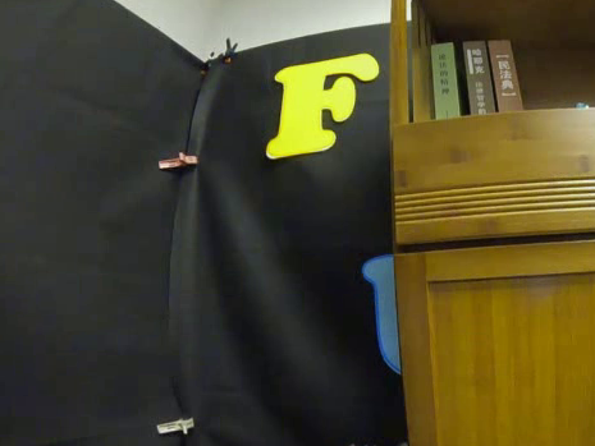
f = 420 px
What is the depth value of pixel (525, 193)? Use millimeters. Answer: 348 millimetres
What is the depth value of pixel (416, 161)? Use millimeters. Answer: 417 millimetres
What is the depth value of pixel (115, 188)? Use millimeters. Answer: 922 millimetres
